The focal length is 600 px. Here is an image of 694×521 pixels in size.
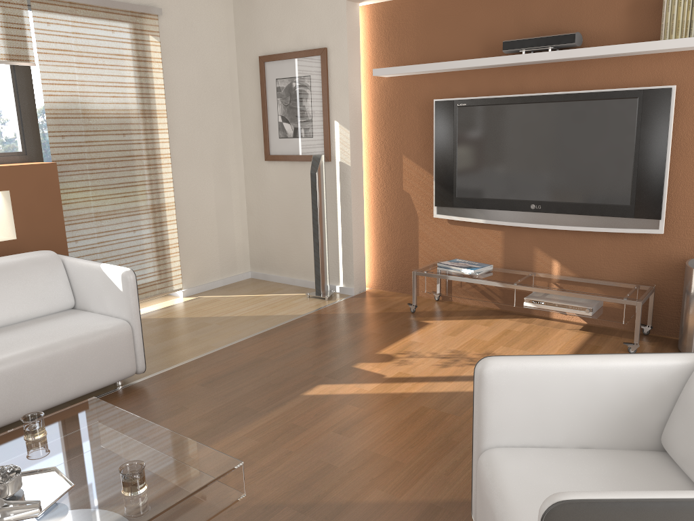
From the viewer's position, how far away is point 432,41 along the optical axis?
4.45 metres

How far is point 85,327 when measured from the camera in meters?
3.17

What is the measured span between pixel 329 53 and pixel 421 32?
0.74 m

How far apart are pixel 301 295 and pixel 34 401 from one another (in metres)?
2.49

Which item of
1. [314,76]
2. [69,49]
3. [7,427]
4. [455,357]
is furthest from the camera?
[314,76]

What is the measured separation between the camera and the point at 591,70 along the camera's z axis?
3837mm

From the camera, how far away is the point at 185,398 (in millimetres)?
3176

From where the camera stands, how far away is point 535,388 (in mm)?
1851

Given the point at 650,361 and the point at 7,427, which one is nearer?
the point at 650,361

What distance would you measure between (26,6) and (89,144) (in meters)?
0.94

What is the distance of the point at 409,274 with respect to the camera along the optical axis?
16.3 ft

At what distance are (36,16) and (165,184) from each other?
146 centimetres

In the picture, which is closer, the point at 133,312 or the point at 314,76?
the point at 133,312

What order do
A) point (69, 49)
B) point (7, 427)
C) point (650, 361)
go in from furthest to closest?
point (69, 49), point (7, 427), point (650, 361)

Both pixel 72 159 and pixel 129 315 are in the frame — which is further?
pixel 72 159

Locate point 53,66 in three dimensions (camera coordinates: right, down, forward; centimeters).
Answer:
(-197, -131, 405)

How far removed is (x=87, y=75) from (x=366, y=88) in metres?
2.09

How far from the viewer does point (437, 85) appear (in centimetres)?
450

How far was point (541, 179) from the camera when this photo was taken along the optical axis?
13.4ft

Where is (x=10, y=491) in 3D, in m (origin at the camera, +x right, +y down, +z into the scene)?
(-1.02, 0.70, 1.81)

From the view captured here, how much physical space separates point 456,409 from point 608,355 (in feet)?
4.00

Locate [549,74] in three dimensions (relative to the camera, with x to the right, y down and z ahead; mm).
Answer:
(1346, -1233, 3998)

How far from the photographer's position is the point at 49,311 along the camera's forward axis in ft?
11.4
